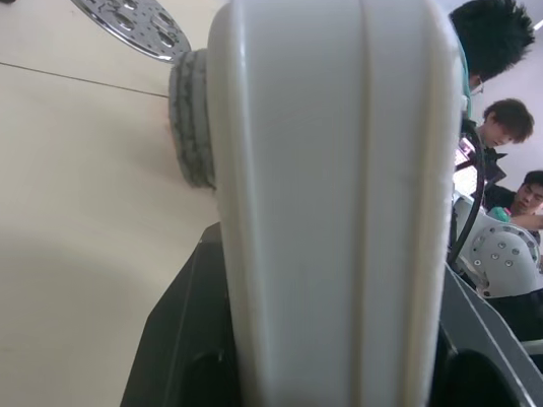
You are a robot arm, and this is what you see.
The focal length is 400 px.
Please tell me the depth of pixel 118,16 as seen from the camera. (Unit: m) 0.407m.
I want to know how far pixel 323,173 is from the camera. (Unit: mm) 59mm.
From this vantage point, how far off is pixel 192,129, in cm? 6.1cm.
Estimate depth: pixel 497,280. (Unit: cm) 32.7cm.
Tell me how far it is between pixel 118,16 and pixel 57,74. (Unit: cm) 14.3cm.
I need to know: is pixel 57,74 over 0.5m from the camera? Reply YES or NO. NO.
